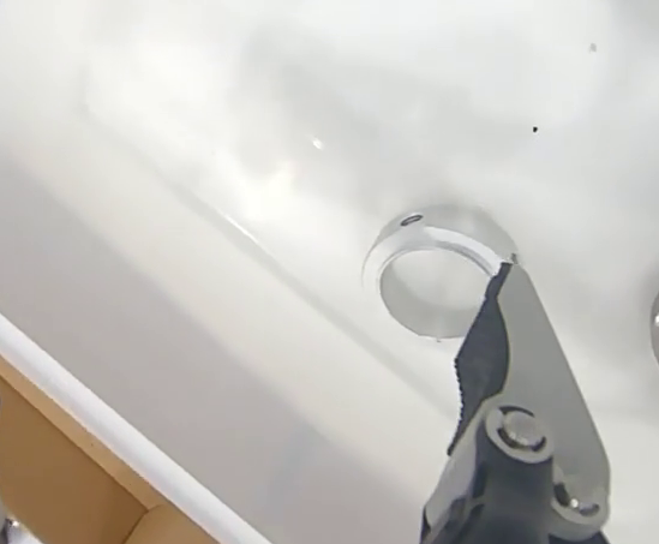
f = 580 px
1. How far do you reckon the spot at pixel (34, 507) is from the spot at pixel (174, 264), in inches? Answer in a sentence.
Going straight from the spot at pixel (34, 507) to the spot at pixel (174, 264) covers 9.6 in.
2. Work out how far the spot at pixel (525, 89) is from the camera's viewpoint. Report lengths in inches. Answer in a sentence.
The spot at pixel (525, 89) is at a depth of 6.6 in.
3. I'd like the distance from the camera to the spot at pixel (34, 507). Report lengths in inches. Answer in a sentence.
The scene depth at the spot at pixel (34, 507) is 14.6 in.
